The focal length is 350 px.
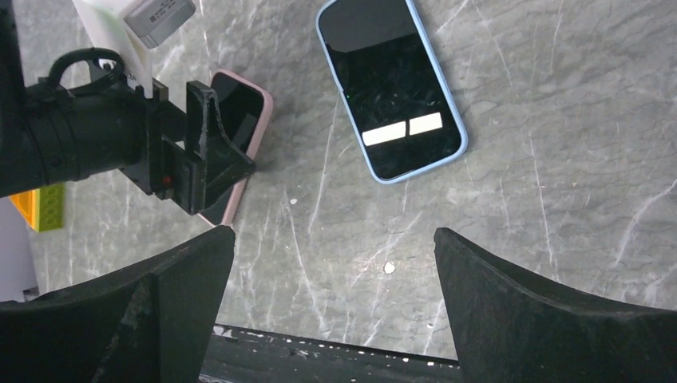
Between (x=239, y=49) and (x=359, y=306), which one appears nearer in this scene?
(x=359, y=306)

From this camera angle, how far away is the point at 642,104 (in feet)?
0.65

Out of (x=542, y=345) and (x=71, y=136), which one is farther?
(x=71, y=136)

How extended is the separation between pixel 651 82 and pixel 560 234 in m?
0.10

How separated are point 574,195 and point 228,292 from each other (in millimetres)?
333

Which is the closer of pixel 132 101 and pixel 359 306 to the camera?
pixel 132 101

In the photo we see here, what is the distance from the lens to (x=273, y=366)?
356 millimetres

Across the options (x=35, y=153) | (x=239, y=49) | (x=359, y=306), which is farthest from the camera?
(x=239, y=49)

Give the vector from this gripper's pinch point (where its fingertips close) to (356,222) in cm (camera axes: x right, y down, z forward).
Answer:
(1.6, 0.9, 14.4)

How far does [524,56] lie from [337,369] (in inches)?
11.67

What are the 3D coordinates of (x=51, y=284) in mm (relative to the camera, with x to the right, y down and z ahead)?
(-499, 161, 583)

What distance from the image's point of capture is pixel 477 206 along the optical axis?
246mm

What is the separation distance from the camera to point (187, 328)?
10.8 centimetres

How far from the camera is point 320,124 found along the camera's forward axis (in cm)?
29.9

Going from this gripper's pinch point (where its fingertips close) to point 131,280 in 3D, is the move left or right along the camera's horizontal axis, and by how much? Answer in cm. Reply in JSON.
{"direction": "left", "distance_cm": 4.7}

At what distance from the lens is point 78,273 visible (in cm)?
53.3

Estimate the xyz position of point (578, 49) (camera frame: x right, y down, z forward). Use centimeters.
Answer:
(14.2, -8.5, 20.8)

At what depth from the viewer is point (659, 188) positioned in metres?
0.20

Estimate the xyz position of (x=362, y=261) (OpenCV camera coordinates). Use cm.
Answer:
(1.5, 6.1, 29.4)

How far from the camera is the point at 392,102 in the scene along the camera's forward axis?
0.834 feet

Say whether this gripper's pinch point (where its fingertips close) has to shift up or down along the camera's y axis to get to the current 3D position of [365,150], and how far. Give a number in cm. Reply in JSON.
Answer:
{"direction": "up", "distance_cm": 4.9}

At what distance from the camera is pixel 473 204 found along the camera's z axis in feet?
0.81

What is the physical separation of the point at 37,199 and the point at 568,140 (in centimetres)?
65.7

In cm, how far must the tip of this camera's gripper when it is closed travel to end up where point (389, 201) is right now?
13.4

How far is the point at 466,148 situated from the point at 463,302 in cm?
15.6

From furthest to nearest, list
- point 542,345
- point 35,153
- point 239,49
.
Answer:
point 239,49 → point 35,153 → point 542,345

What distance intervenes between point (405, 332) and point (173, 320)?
22.3 cm
